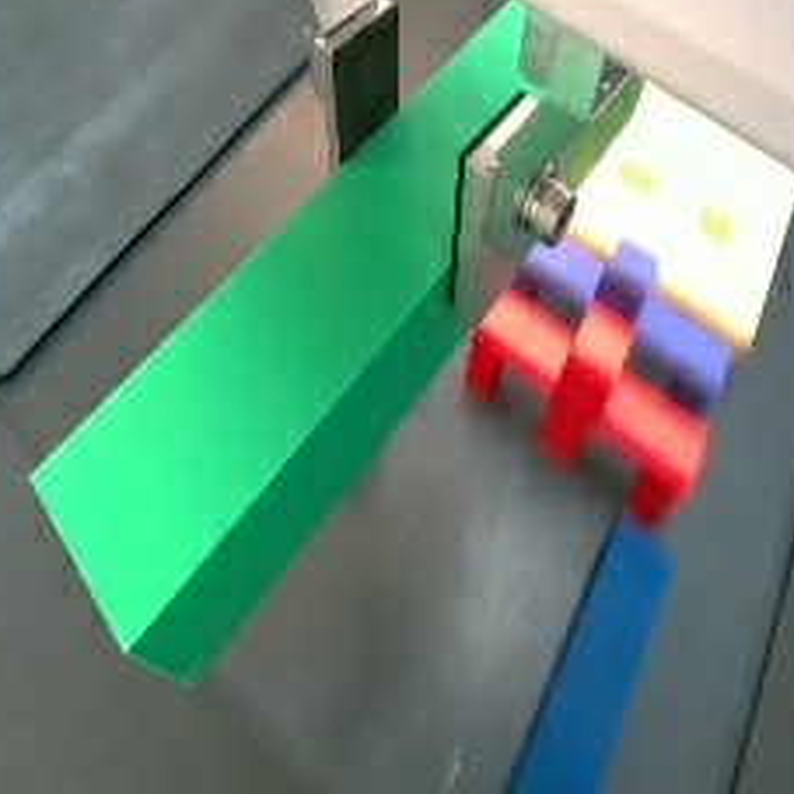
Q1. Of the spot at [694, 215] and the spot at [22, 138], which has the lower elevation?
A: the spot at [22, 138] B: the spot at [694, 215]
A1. B

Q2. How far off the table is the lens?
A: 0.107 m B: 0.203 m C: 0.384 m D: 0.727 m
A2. C

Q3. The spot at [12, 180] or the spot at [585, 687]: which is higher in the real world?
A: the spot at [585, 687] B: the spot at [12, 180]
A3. B

